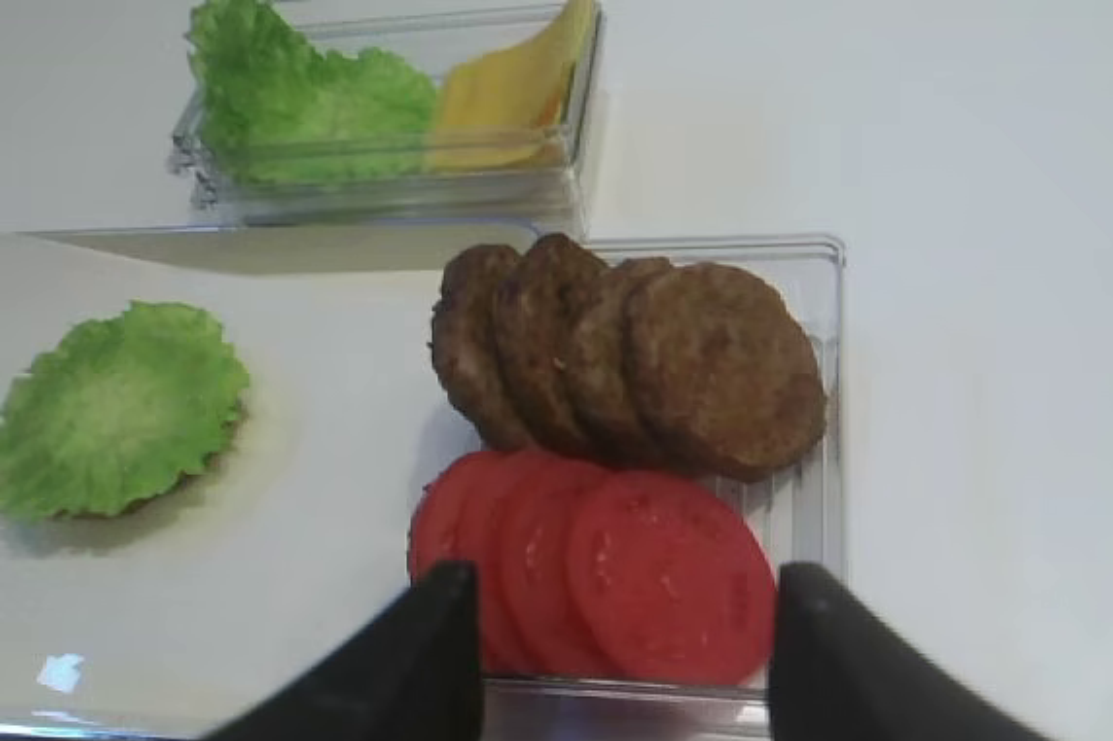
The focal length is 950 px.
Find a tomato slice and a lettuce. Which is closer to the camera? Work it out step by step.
Tomato slice: at (668, 572), depth ≈ 33.6 cm
Lettuce: at (279, 92), depth ≈ 49.7 cm
Compare the depths: 33.6 < 49.7
Closer to the camera: tomato slice
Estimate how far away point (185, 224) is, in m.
0.52
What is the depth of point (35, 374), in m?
0.45
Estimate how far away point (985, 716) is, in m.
0.08
